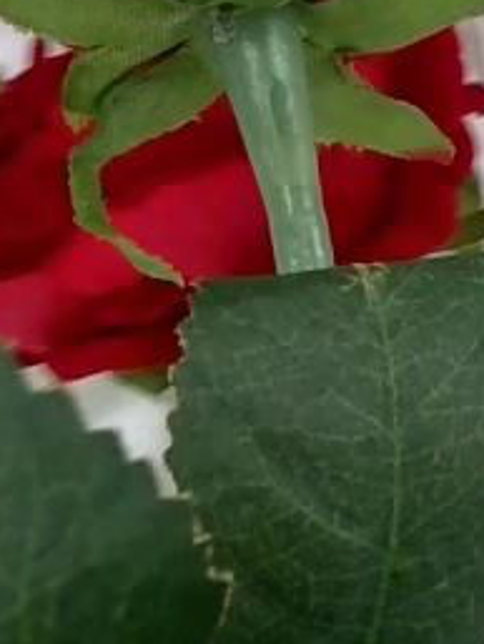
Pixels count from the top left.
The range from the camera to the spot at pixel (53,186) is 225 millimeters.
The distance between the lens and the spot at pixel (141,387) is 279 millimeters.
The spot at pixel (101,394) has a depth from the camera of 276 millimeters.
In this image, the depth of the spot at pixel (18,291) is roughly 219 millimeters.
